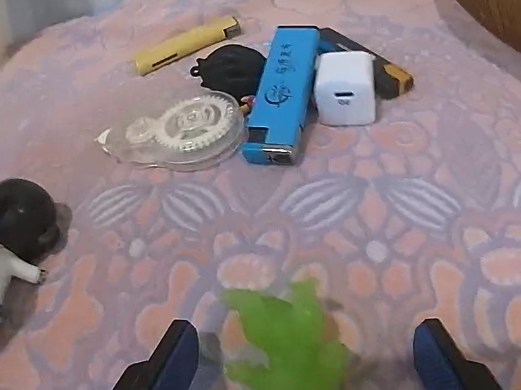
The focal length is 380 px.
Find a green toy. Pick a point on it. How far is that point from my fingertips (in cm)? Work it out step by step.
Where the fingertips would meet: pixel (304, 330), depth: about 12.9 cm
Green toy: pixel (290, 357), depth: about 11.8 cm
Forward = object depth - fingertip depth = 11.8 - 12.9 = -1.1 cm
Right of the fingertips: about -0.4 cm
Down from the fingertips: about 0.6 cm
Total distance = sqrt(forward^2 + right^2 + down^2) = sqrt((-1.1)^2 + (-0.4)^2 + 0.6^2) = 1.3 cm
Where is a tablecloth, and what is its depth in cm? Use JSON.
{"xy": [513, 235], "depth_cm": 13.5}
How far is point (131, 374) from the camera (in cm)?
8.1
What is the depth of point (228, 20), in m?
0.247
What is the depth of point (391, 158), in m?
0.166
